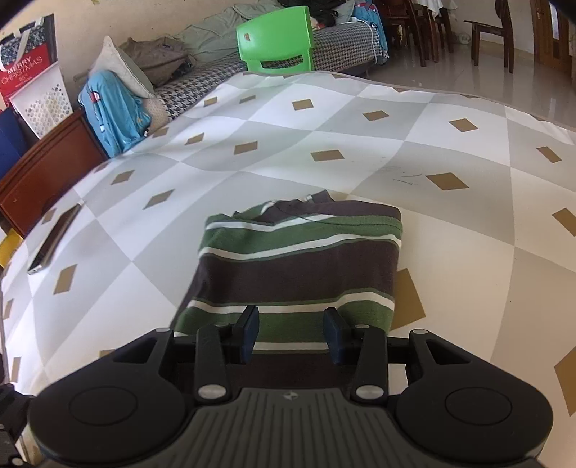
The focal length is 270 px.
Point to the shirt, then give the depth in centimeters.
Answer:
(298, 259), 17.8 centimeters

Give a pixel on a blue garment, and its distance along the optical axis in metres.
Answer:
(111, 107), 0.528 metres

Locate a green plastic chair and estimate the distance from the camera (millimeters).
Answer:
(277, 39), 644 millimeters

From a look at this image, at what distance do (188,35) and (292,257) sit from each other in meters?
1.502

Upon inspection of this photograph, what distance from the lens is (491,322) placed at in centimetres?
14.3

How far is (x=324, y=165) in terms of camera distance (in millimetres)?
338

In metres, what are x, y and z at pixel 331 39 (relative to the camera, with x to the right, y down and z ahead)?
(0.209, -1.074, 1.040)

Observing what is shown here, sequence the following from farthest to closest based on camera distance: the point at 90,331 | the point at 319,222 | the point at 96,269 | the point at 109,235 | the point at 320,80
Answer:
the point at 320,80 > the point at 109,235 > the point at 96,269 > the point at 90,331 > the point at 319,222

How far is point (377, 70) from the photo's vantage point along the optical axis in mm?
1466

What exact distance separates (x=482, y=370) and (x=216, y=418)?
0.235 feet

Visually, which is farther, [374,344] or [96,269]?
[96,269]

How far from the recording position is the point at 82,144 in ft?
2.289

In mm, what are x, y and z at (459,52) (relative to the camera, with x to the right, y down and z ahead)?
(1798, -2096, 1817)

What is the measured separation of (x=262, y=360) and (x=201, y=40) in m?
1.511

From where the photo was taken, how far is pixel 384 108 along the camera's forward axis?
47.2cm

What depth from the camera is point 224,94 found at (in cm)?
71.4

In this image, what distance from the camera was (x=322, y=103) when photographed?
1.754 feet

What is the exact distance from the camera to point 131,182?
0.429 meters

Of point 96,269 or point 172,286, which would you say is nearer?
point 172,286

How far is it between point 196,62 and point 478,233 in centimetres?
135.5
